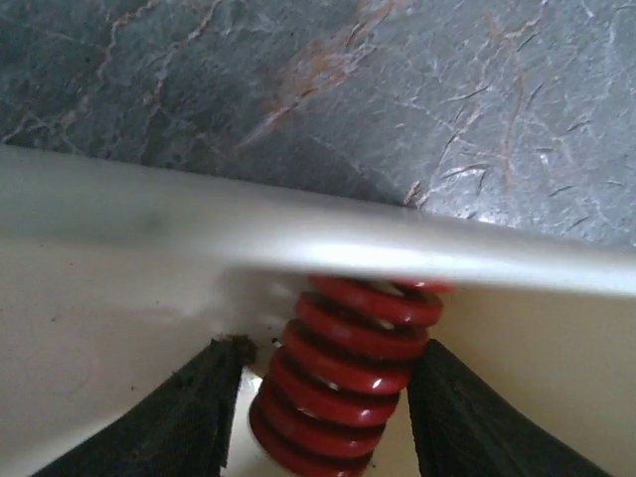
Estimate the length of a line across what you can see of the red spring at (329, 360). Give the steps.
Actual size: about 2.8 cm
Edges: (283, 338), (399, 394)
Apparent size = sqrt((399 - 283)^2 + (394 - 338)^2) = 129 px
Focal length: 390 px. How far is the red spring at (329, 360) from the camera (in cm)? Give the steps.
Depth = focal length * actual size / apparent size = 390 * 2.8 / 129 = 8.5 cm
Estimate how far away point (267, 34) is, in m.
0.082
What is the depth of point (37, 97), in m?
0.073
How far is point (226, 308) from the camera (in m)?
0.094
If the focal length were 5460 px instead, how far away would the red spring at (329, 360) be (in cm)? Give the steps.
Depth = focal length * actual size / apparent size = 5460 * 2.8 / 129 = 118.5 cm
